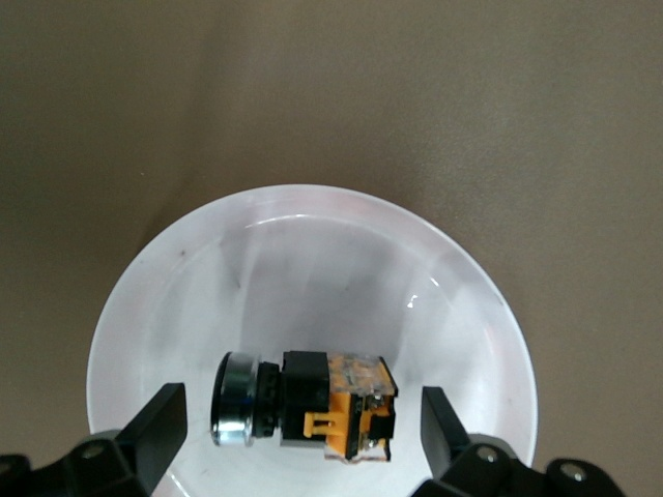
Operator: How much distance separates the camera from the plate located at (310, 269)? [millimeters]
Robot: Approx. 172 mm.
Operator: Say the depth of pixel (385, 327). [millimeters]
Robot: Approx. 173 mm.
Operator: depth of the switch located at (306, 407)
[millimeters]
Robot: Approx. 144 mm.
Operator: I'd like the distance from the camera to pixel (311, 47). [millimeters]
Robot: Approx. 166 mm.
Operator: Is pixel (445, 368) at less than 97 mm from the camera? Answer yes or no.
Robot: No.
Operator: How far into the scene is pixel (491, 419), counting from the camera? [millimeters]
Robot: Approx. 169 mm.
